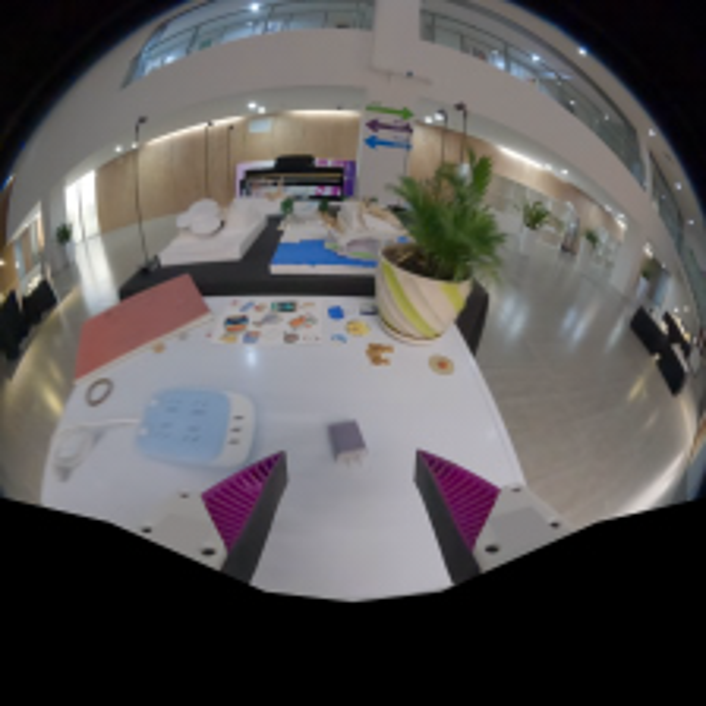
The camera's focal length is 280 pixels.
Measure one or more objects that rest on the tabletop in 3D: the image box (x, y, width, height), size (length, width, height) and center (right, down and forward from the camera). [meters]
1. blue white power strip: [136, 388, 119, 78]; [0.181, 0.107, 0.038]; [-0.217, 0.106, 0.318] m

